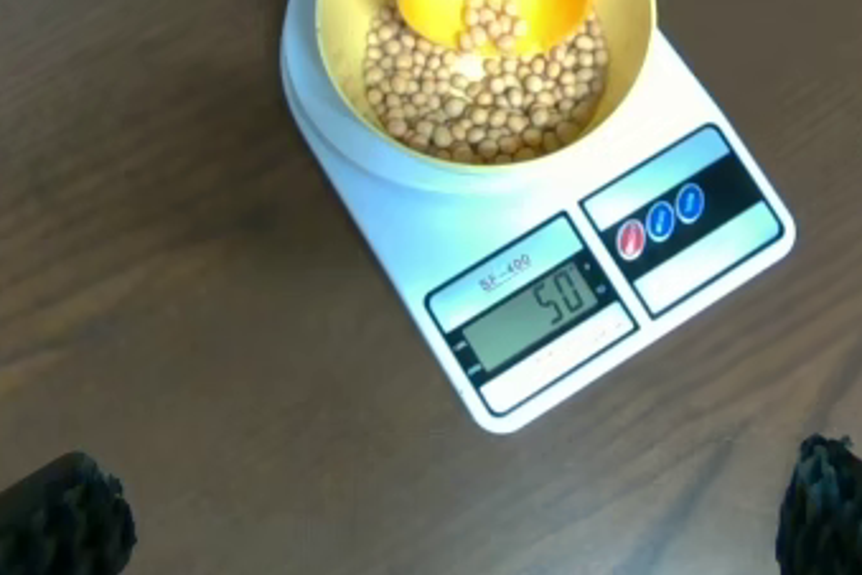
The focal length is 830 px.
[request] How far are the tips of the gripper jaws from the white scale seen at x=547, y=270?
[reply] Looks like 234 millimeters.
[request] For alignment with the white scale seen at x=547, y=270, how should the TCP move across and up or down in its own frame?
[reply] Move 37 millimeters right and 93 millimeters down.
